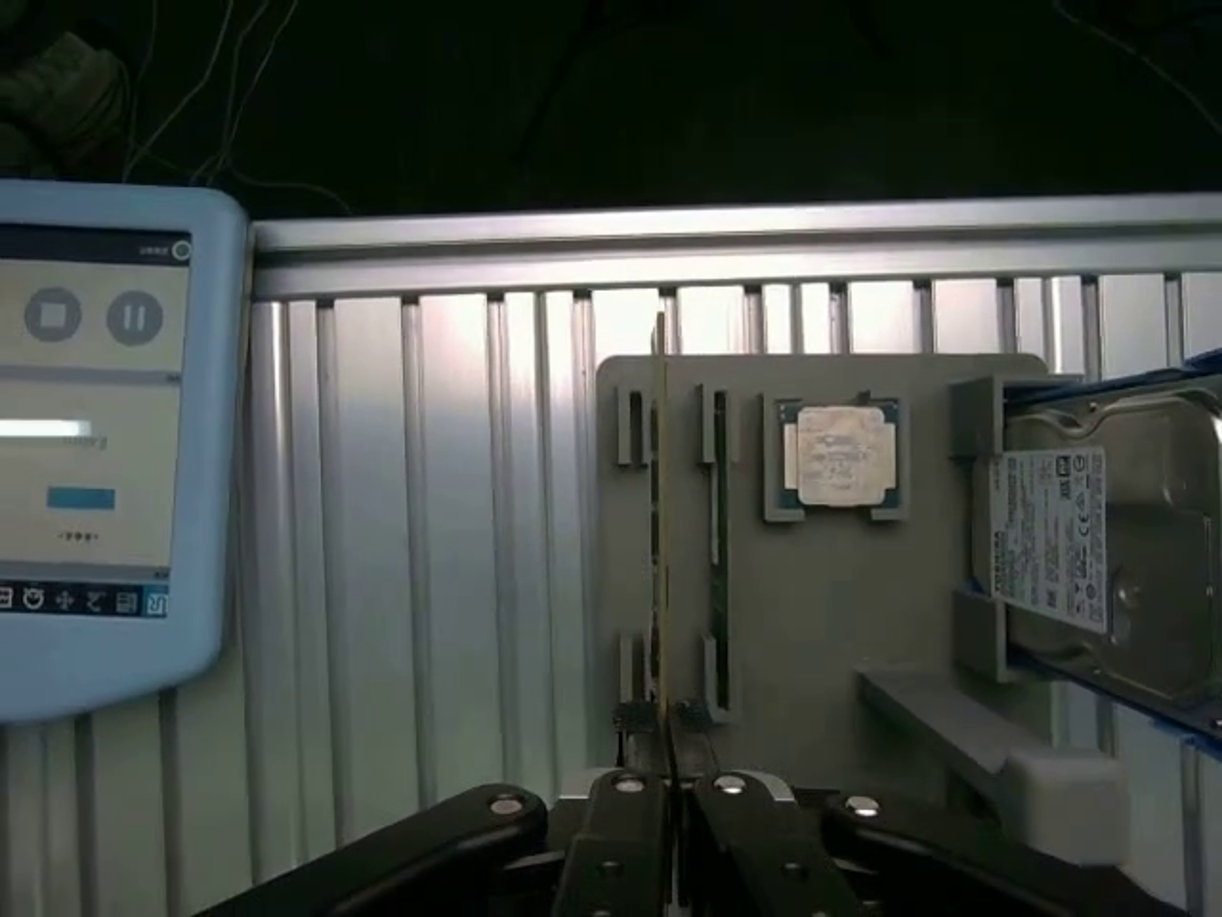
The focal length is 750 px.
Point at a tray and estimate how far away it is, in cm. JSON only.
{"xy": [858, 631], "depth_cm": 33.8}
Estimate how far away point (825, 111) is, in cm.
115.7
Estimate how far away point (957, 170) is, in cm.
116.0
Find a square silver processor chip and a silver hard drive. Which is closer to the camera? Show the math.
Square silver processor chip: pixel (842, 455), depth ≈ 32.5 cm
Silver hard drive: pixel (1098, 537), depth ≈ 24.6 cm
Compare the depths: 24.6 < 32.5
Closer to the camera: silver hard drive
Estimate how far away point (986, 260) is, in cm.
35.0
